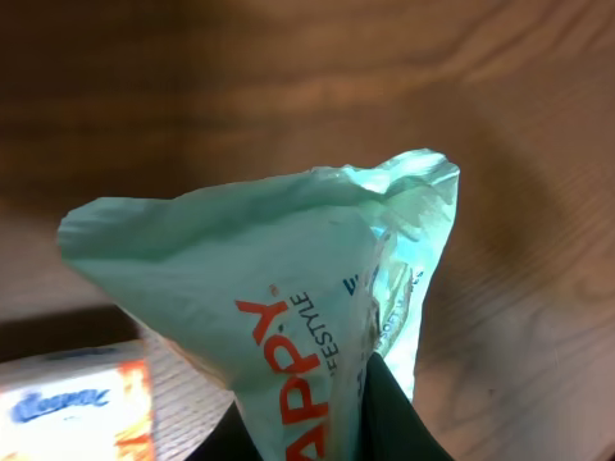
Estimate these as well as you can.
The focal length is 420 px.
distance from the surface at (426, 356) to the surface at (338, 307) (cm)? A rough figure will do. roughly 21 cm
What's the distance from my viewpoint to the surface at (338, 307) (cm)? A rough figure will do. roughly 7 cm
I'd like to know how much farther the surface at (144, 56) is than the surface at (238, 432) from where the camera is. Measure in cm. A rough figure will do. roughly 10 cm
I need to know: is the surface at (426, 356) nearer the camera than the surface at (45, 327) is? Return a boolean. false
